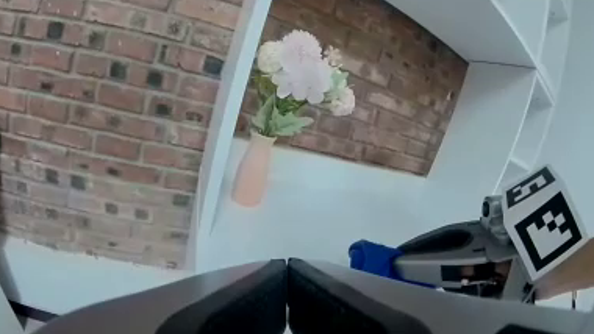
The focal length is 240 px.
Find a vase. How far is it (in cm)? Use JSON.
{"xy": [254, 170], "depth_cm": 39.6}
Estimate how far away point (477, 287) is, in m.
0.17
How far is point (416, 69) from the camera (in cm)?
68.3
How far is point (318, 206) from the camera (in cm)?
49.2
